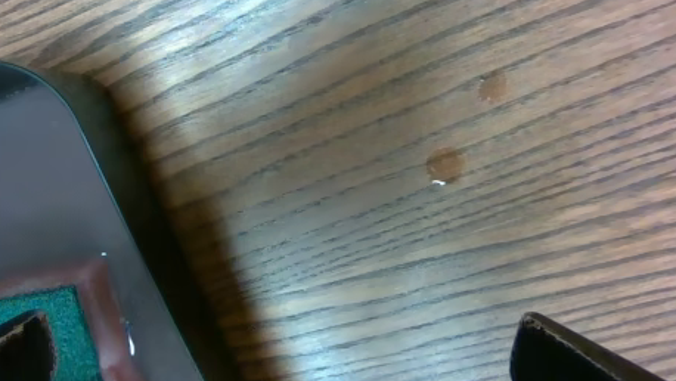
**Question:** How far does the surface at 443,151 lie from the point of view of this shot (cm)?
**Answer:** 17.3 cm

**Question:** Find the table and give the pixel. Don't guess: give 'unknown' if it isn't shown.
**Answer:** 211,31

